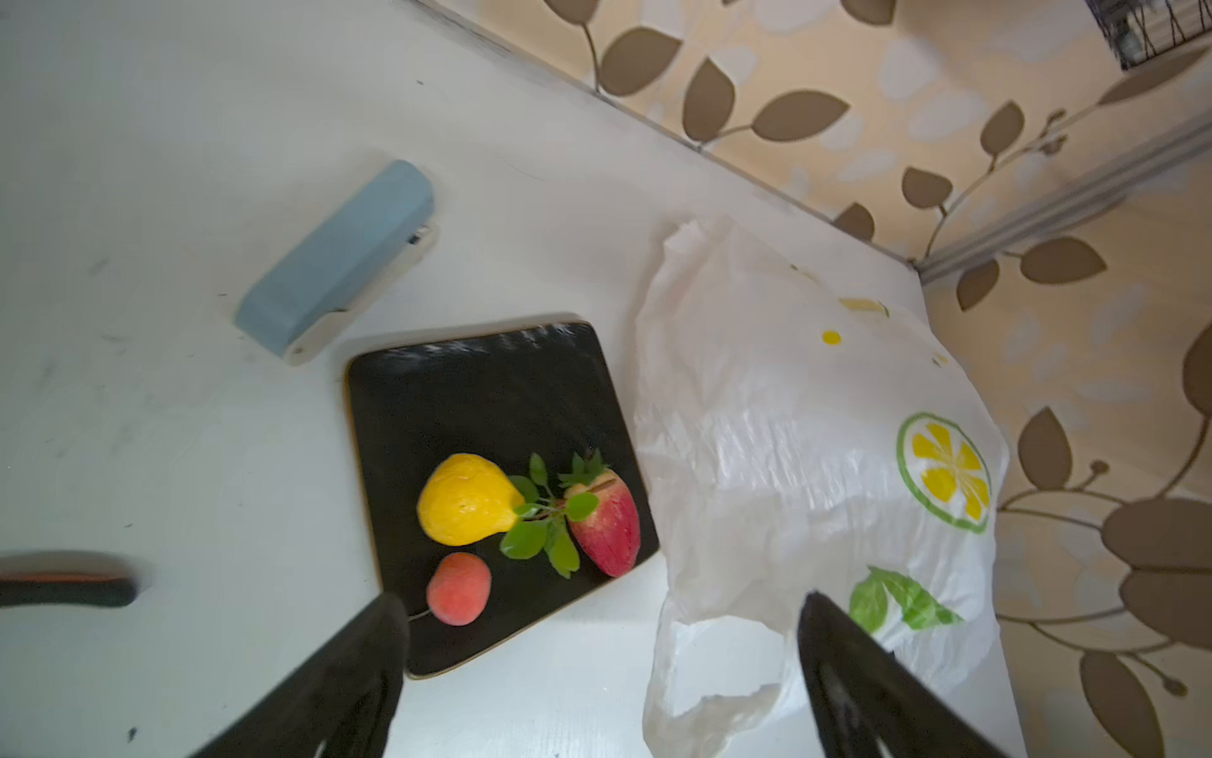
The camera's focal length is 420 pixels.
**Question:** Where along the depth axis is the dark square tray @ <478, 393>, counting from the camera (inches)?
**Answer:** I'd estimate 12.9 inches.

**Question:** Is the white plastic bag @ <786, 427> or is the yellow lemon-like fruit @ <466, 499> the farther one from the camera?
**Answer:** The farther one is the white plastic bag.

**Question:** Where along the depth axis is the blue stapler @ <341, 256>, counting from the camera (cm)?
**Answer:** Roughly 27.1 centimetres from the viewpoint.

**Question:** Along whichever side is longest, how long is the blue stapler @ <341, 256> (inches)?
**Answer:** 5.8 inches or so.

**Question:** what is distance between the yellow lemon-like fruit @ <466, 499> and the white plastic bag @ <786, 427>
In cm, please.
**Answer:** My estimate is 22.4 centimetres.

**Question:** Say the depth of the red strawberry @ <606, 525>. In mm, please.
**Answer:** Close to 304 millimetres.

